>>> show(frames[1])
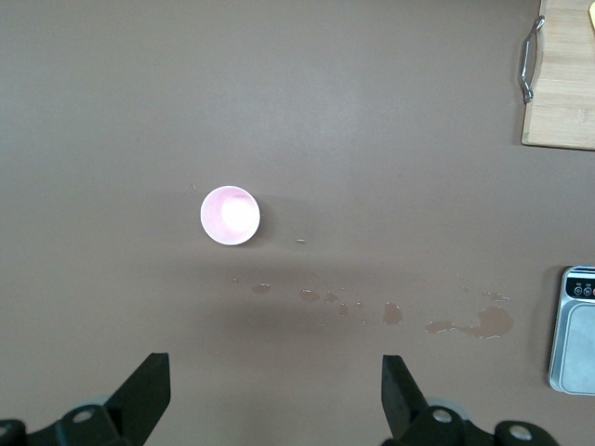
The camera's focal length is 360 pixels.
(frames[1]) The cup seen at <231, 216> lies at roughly 539 millimetres from the camera.
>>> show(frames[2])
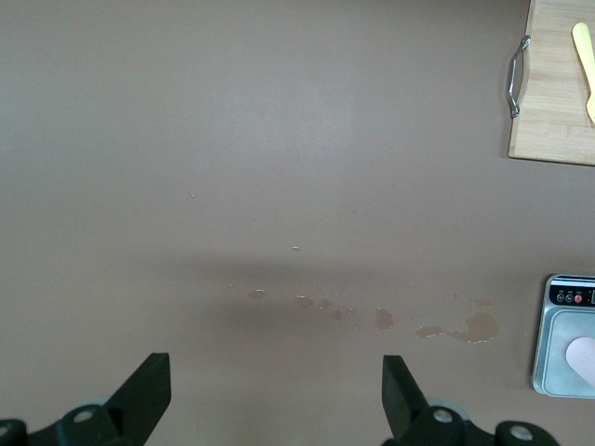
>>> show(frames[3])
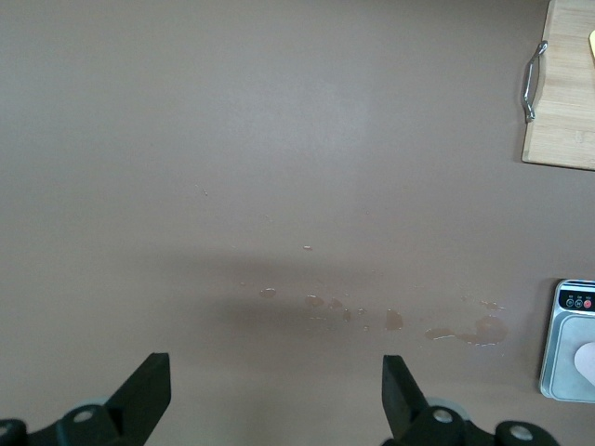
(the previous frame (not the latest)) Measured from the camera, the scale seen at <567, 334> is 561 millimetres away.
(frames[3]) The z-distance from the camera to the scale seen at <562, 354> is 567 millimetres.
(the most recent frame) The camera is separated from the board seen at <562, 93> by 541 millimetres.
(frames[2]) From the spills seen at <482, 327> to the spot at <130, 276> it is 576 millimetres.
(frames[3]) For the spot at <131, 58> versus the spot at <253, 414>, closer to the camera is the spot at <131, 58>.
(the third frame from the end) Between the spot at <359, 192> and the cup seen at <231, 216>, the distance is 196 millimetres.
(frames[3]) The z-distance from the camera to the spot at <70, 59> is 522 millimetres.
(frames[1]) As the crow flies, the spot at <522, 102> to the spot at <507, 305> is 310 millimetres.
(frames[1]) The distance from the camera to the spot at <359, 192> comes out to 544 millimetres.
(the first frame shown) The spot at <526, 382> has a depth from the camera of 583 millimetres.
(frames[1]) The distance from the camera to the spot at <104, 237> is 551 millimetres.
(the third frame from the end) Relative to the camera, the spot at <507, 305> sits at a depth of 567 millimetres.
